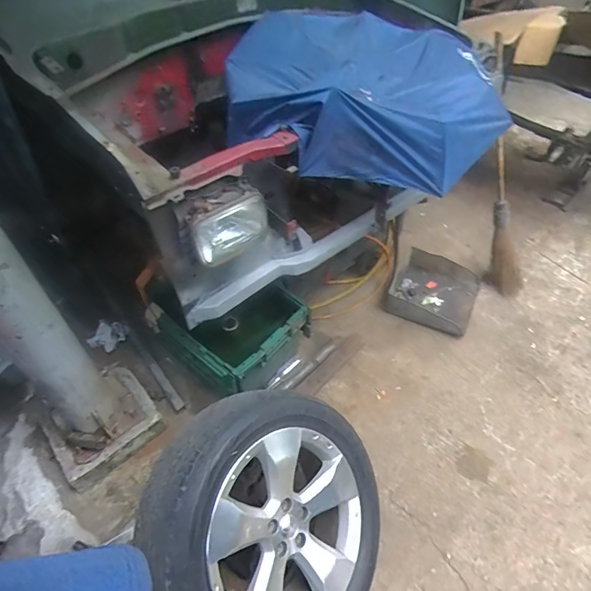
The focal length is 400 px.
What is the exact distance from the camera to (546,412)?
5.332 feet

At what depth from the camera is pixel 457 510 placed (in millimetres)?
1385

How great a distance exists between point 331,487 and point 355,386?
605mm

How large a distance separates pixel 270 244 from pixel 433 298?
1.162 metres

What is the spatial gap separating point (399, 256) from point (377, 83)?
44.16 inches

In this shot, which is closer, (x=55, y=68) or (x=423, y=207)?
(x=55, y=68)

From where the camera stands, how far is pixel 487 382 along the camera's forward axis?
173.8 cm

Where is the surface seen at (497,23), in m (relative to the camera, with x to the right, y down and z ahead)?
(1.105, -1.487, 2.207)

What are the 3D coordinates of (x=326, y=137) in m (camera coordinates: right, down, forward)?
(0.077, -0.391, 1.001)

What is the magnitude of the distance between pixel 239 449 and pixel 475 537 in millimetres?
925

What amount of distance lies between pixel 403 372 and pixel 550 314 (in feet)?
2.825

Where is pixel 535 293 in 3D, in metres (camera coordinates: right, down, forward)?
(1.247, -0.009, 2.093)

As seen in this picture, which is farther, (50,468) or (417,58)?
(50,468)

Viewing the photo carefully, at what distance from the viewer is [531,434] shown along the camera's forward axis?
61.39 inches

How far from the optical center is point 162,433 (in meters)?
1.525

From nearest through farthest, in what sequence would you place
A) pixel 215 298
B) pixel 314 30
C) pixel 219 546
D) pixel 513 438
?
pixel 219 546
pixel 215 298
pixel 314 30
pixel 513 438

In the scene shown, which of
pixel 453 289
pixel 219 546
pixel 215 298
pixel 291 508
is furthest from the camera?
pixel 453 289

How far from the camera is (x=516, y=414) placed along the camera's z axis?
161.8cm

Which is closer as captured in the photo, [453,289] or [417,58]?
[417,58]

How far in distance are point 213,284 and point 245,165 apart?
0.342 metres

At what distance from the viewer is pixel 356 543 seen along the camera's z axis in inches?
43.86

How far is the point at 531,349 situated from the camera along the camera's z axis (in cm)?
184.0

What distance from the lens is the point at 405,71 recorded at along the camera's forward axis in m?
1.230
